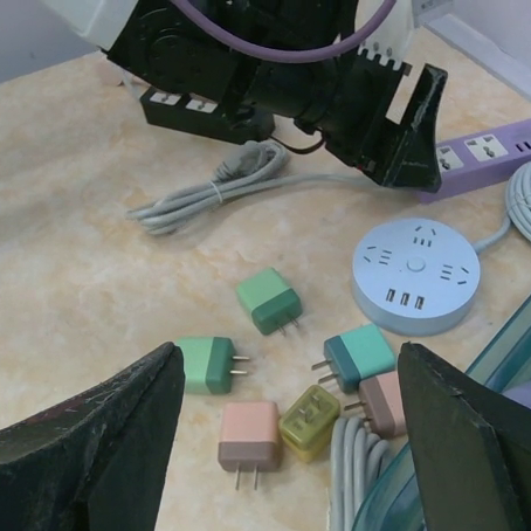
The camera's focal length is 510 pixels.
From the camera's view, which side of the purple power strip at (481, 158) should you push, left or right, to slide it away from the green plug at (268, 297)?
left
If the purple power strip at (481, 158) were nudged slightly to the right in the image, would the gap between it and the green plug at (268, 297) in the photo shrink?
no
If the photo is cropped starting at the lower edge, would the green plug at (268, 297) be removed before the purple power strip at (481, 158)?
yes
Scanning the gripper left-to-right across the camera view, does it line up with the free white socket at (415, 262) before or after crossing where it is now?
after
